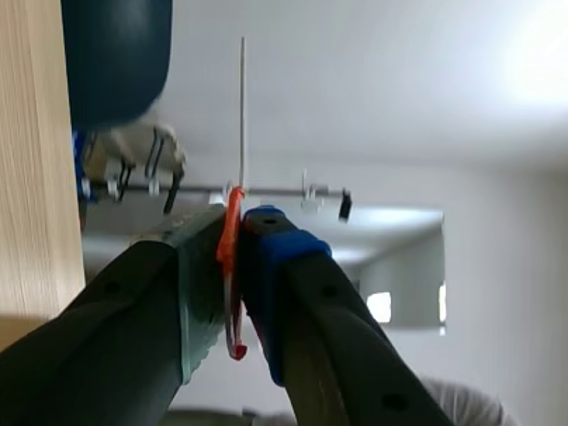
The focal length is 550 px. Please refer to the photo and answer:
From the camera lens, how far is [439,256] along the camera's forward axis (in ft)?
8.17

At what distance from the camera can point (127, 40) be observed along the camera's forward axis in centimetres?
53.6

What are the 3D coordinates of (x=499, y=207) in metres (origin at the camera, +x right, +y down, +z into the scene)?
(0.983, -0.026, 2.492)

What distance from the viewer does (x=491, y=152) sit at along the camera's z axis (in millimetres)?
2315

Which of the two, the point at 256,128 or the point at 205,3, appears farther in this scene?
the point at 256,128

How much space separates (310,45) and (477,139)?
3.055 ft

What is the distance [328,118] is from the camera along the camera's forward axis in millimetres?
2085

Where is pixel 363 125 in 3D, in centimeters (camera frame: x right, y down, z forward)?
(30.9, -33.9, 213.8)

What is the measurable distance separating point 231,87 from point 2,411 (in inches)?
74.57

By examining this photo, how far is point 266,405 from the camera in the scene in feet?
7.53

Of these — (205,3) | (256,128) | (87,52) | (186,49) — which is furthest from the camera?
(256,128)

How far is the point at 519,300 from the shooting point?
95.56 inches

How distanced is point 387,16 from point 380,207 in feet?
3.88

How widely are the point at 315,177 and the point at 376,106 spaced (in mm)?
640

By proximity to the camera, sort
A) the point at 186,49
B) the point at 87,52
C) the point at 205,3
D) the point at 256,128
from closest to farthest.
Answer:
the point at 87,52 < the point at 205,3 < the point at 186,49 < the point at 256,128

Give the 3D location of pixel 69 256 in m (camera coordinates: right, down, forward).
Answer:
(-0.205, 0.042, 0.525)

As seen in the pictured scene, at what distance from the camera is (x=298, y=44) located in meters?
1.60

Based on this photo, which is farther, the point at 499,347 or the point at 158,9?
the point at 499,347

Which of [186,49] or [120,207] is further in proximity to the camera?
[120,207]

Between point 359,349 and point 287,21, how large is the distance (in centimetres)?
152.6

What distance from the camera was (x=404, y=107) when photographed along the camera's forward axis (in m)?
1.95

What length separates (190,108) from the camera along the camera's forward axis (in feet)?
6.76

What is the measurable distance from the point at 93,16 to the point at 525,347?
238.3 centimetres
